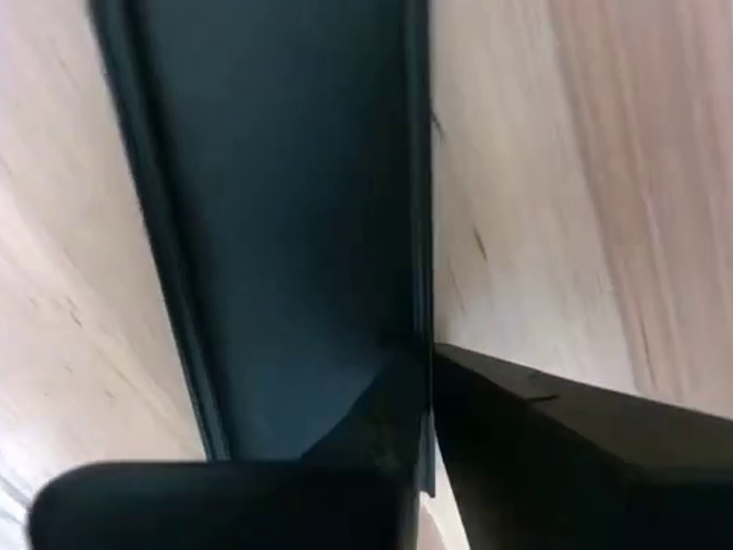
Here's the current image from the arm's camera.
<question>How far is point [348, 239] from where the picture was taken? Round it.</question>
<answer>10 cm</answer>
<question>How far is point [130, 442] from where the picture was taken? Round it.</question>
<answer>10 cm</answer>
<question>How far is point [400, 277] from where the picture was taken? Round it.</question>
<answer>10 cm</answer>
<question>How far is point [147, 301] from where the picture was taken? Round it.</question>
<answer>9 cm</answer>
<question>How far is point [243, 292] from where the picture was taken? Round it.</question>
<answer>10 cm</answer>
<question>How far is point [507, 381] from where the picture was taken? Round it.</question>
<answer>7 cm</answer>
